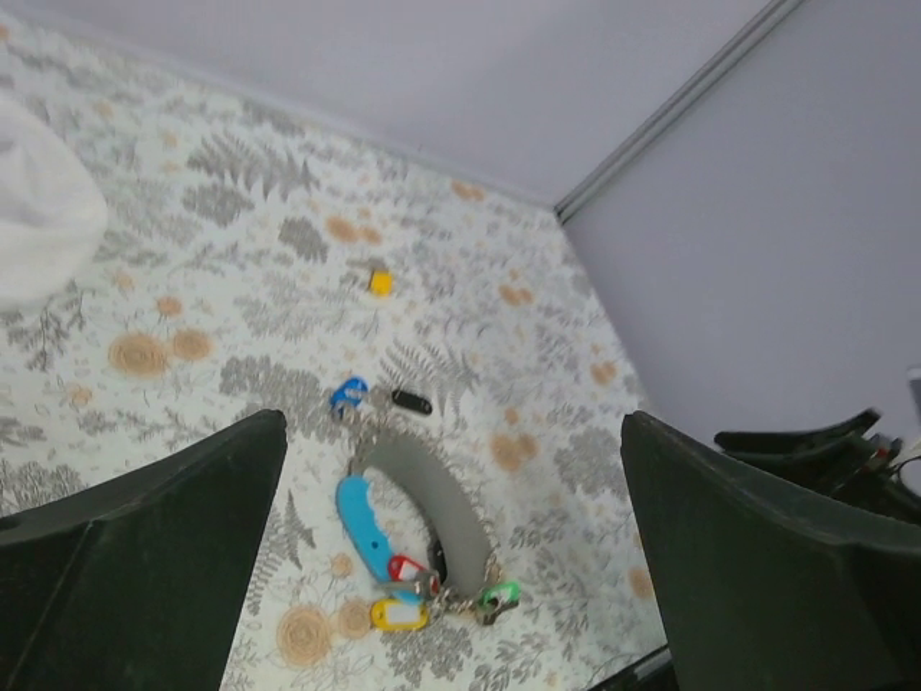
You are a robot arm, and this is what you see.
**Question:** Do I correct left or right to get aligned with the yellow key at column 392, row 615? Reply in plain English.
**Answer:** To line up with the yellow key at column 392, row 615, the gripper must shift left.

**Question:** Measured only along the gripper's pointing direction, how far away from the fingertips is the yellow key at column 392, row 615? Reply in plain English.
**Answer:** In the pointing direction, the distance still to close between the jaws and the yellow key at column 392, row 615 is 36 mm.

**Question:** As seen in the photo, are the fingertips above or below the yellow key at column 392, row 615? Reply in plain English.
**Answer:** The fingertips appear above the yellow key at column 392, row 615 in the photo.

